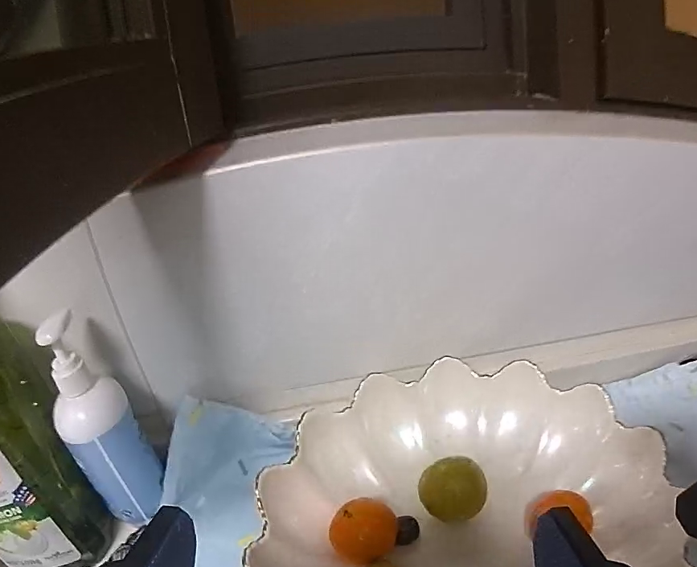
(1) What's the camera depth reading for the spot at (223, 502), in cm? No need to be exact.
Solution: 36 cm
(2) What's the camera depth reading for the spot at (252, 22), in cm? No need to be exact.
Solution: 41 cm
(3) If you measured from the camera, how much farther would the spot at (588, 85) be than the spot at (267, 193), in cm? No need to be exact.
Solution: 5 cm
(4) What's the depth to the spot at (308, 449), in cm? No need to be exact.
Solution: 34 cm
(5) From where this photo was taken, how far away is the spot at (438, 265), in cm? No need to be exact.
Solution: 37 cm
(6) Estimate how far from the lens the spot at (257, 135) is. Report lengths in cm. No need to be exact.
Solution: 36 cm
